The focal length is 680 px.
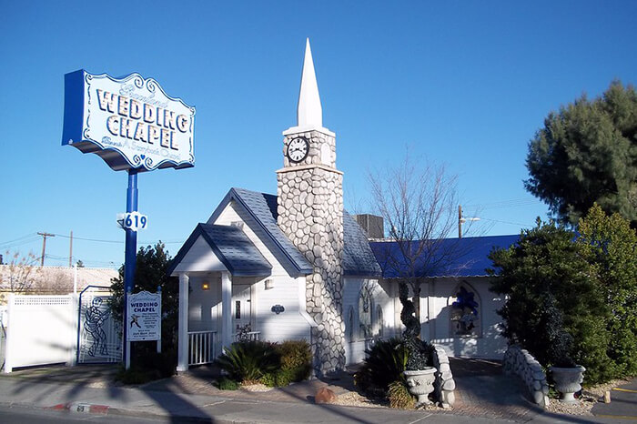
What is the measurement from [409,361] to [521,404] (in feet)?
7.37

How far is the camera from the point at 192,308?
66.2 ft

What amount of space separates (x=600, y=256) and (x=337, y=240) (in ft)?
22.3

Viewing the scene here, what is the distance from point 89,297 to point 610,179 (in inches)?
767

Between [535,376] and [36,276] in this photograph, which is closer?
[535,376]

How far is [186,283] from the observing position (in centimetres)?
1820

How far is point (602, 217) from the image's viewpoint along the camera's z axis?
17219mm

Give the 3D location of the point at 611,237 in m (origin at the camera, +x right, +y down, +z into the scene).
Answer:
(7.12, 0.61, 16.47)

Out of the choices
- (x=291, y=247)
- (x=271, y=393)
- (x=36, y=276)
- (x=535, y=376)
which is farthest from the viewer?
(x=36, y=276)

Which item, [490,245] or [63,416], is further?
[490,245]

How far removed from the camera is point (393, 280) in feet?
73.4

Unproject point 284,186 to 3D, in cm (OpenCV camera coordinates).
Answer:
(-95, -72, 1894)

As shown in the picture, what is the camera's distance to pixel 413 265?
1939cm

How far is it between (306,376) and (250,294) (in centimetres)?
305

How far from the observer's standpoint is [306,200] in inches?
726

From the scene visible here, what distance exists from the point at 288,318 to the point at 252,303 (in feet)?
4.20

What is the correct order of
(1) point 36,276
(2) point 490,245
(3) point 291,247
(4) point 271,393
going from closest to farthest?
(4) point 271,393
(3) point 291,247
(2) point 490,245
(1) point 36,276

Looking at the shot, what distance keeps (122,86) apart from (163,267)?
17.0ft

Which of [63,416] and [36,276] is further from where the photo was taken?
[36,276]

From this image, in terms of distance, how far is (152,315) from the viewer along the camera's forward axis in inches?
689

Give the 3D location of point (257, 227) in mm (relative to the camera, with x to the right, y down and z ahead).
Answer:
(-1705, 442, 18859)

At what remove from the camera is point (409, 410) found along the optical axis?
41.6ft

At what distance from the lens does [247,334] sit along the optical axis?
699 inches
